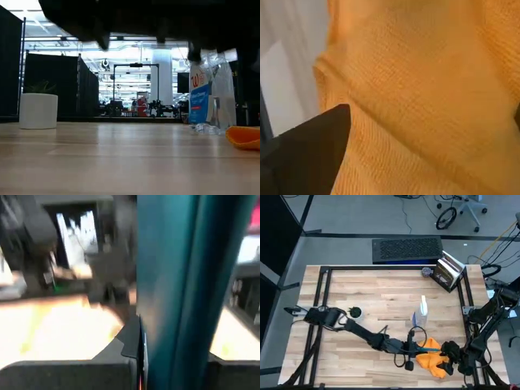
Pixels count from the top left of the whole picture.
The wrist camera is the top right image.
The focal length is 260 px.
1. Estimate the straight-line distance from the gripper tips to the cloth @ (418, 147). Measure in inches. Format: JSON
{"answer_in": 0.7}
